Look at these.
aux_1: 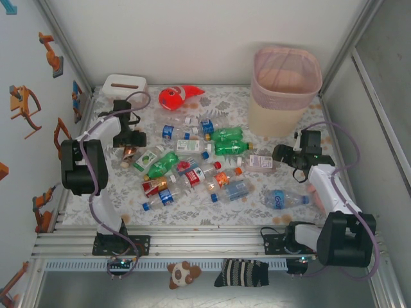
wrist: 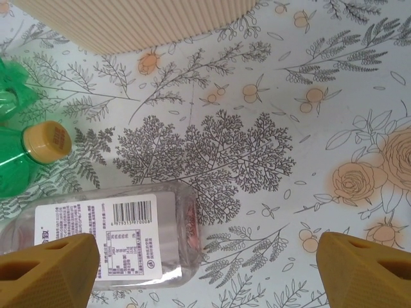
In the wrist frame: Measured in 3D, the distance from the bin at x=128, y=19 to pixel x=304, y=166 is 16.5 centimetres.
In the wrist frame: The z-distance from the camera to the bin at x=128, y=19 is 18.0 centimetres.
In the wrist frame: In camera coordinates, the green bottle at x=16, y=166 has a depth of 18.9 centimetres.
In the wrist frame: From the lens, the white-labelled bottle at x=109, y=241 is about 16.3 centimetres away.
